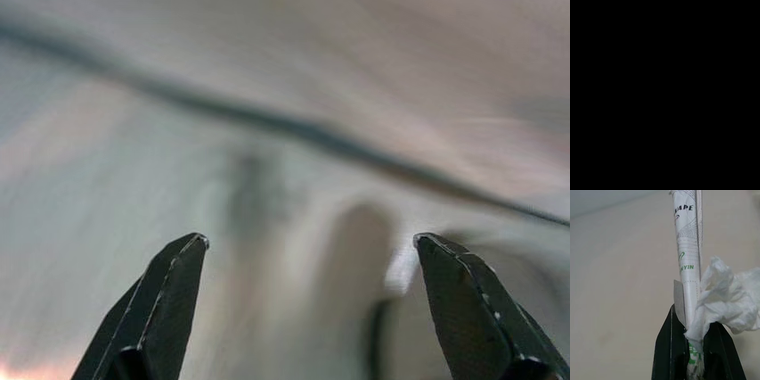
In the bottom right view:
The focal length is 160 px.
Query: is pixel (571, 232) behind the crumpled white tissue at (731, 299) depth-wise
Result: Yes
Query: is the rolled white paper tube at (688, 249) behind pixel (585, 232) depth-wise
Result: No
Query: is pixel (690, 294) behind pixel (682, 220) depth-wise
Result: No
